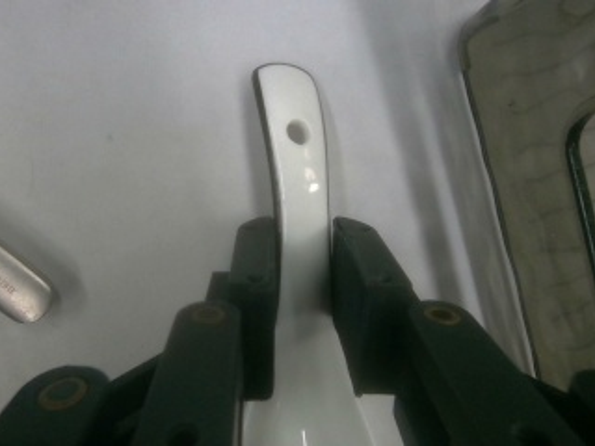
the white spoon at (x=296, y=175) depth:
0.09m
viewer distance to point (x=581, y=173):
0.09m
Euclidean distance point (x=43, y=320) to the white spoon at (x=296, y=175):
0.08m
